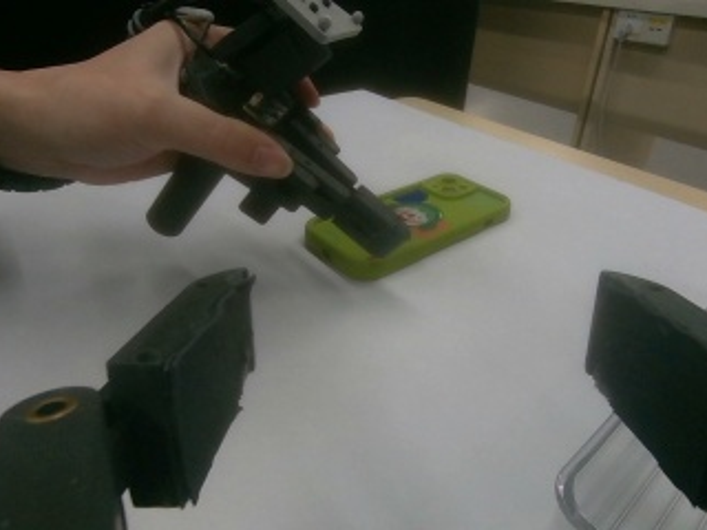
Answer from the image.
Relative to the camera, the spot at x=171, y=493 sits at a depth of 6.9 centimeters.
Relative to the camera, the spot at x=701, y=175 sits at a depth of 143.4 centimeters.
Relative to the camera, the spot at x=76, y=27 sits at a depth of 84.2 centimeters.
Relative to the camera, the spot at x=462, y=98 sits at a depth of 147.9 centimeters.
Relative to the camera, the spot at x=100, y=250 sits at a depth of 33.6 centimeters.
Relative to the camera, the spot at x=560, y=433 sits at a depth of 20.6 centimeters.
